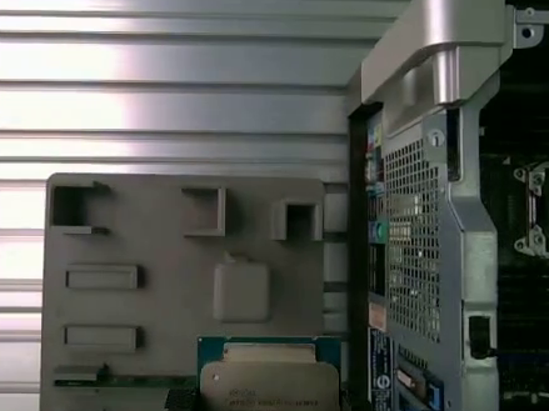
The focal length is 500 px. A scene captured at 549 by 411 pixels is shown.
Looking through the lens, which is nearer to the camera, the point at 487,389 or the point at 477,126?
the point at 487,389

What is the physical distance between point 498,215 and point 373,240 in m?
0.103

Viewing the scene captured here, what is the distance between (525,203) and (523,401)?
5.99 inches

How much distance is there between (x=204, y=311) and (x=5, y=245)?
16.6 cm

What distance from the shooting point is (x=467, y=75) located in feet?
0.799

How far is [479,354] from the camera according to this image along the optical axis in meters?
0.234

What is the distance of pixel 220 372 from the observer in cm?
15.0

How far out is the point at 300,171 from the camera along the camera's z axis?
404mm

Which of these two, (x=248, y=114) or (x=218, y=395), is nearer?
(x=218, y=395)

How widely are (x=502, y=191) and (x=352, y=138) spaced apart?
0.123 meters

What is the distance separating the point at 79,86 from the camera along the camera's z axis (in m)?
0.390

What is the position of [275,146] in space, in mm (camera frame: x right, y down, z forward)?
(1, -47, 404)

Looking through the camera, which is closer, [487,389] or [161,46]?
[487,389]

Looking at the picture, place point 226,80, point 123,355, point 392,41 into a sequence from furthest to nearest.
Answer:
point 226,80
point 123,355
point 392,41

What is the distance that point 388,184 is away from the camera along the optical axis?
34.9 cm

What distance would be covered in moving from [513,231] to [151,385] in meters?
0.303

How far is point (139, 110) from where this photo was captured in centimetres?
39.3

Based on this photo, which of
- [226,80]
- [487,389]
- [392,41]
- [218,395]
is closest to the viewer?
[218,395]

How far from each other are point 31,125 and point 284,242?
0.729 ft

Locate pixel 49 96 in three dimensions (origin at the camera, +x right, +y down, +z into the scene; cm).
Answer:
(-18.0, -8.7, 38.7)

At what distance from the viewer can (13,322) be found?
37.4cm

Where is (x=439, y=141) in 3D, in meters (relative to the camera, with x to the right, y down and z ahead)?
(0.082, -0.032, 0.255)

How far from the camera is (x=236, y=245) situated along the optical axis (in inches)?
15.30
